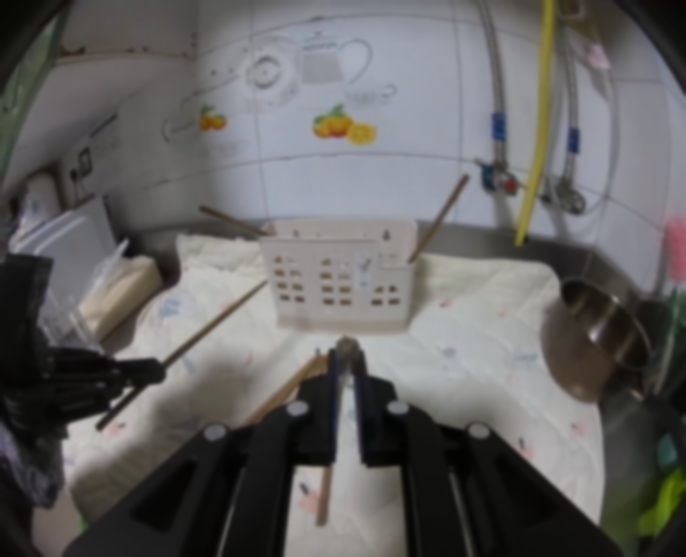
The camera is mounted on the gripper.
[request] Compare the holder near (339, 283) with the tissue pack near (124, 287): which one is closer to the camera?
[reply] holder
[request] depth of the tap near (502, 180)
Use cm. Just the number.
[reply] 28.7
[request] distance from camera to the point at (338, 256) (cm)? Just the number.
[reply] 29.9
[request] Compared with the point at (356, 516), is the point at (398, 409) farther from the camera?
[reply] no
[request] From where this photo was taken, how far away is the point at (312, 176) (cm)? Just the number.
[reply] 40.8
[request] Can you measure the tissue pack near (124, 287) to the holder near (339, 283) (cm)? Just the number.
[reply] 47.1
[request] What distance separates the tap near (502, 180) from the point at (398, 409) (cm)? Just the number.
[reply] 34.6
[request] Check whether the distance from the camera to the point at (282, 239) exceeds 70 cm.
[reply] no
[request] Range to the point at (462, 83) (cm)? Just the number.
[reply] 27.3
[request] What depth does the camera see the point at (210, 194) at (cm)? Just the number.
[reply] 45.5
